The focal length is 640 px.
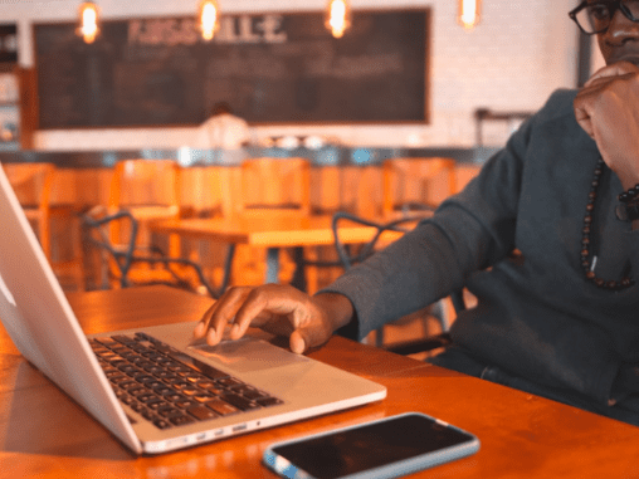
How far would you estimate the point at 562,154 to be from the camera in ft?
3.31

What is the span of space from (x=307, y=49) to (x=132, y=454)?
7.17 metres

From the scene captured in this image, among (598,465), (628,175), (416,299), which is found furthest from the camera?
(416,299)

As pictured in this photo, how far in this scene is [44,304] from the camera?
42cm

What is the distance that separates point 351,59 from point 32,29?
12.4ft

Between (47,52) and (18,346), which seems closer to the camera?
(18,346)

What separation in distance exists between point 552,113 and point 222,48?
6709 mm

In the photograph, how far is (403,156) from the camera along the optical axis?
4.53m

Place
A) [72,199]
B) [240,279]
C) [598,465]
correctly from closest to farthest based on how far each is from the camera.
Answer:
[598,465] < [240,279] < [72,199]

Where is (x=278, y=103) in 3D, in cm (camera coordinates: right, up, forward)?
(-47, 155, 731)

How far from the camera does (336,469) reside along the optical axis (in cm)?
38

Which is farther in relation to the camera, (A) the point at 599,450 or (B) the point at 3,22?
(B) the point at 3,22

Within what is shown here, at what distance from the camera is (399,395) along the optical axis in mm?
554

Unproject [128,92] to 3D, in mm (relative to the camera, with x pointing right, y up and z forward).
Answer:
(-2223, 1718, 7376)

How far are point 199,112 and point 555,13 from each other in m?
4.08

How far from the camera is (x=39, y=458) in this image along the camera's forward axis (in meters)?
0.41

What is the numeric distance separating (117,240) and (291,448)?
12.3ft

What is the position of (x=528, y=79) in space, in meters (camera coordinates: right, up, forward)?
(2.32, 1.78, 7.27)

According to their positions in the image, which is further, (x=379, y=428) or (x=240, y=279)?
(x=240, y=279)

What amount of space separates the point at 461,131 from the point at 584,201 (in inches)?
260

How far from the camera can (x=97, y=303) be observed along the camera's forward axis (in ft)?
3.18

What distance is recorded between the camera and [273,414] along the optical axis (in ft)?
1.54

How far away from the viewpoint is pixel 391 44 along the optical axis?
7127 mm
